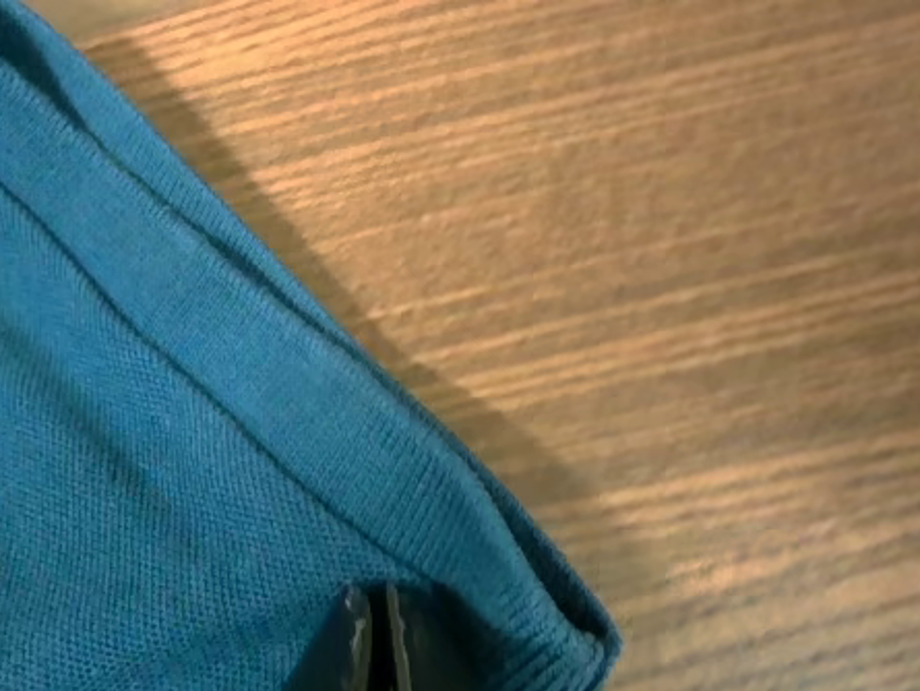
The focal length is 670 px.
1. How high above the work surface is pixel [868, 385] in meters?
~0.000 m
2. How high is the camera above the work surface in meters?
~0.109 m
